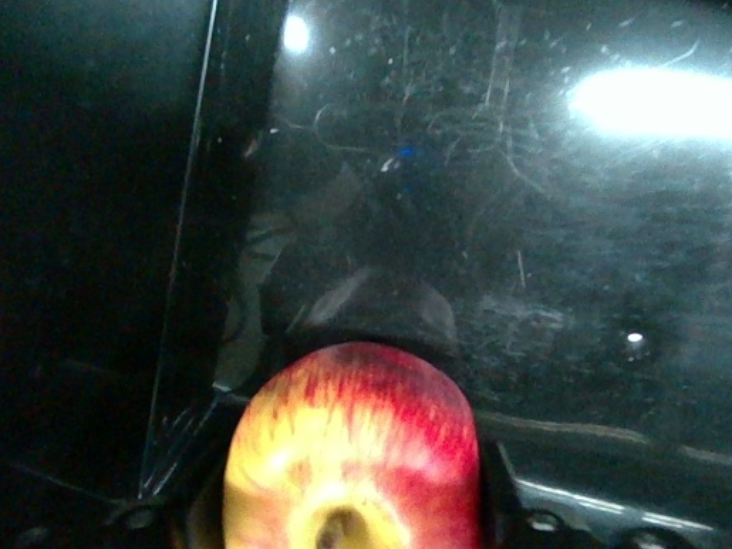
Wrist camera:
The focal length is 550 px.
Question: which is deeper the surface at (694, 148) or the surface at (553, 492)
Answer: The surface at (553, 492).

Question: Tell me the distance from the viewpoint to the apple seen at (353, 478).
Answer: ~119 mm.

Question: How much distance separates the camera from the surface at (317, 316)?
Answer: ~179 mm.

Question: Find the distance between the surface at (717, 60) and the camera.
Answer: ~148 mm.

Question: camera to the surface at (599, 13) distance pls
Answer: ~148 mm.

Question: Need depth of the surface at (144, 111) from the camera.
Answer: ~169 mm.

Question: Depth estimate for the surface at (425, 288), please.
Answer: ~173 mm.

